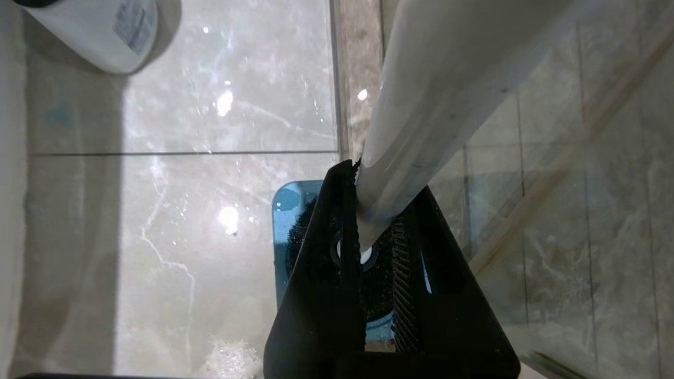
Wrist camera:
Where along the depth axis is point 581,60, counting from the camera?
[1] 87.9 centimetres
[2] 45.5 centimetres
[2]
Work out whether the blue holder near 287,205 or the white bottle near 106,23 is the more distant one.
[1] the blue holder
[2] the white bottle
[2]
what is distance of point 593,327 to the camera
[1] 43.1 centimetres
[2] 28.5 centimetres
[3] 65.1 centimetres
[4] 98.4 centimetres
[1]
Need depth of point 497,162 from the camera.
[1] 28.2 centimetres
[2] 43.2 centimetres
[2]
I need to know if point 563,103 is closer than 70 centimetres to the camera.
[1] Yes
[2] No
[1]
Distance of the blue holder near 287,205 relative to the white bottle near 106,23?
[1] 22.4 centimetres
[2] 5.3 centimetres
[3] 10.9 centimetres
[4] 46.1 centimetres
[1]
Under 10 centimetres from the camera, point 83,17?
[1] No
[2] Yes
[1]
